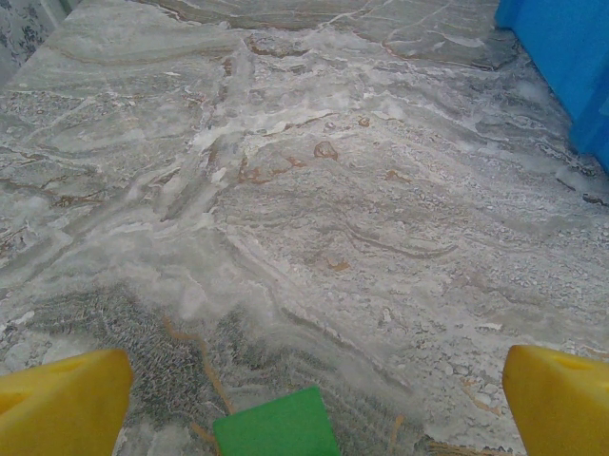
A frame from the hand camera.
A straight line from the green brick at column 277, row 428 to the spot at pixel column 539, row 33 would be 281 millimeters long.
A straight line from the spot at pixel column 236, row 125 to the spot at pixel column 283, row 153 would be 40 millimeters long.
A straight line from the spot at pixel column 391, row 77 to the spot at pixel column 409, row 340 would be 182 millimeters long.
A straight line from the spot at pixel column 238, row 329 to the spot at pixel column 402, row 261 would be 78 millimeters long.
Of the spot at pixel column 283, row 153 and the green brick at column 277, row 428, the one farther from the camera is the spot at pixel column 283, row 153.
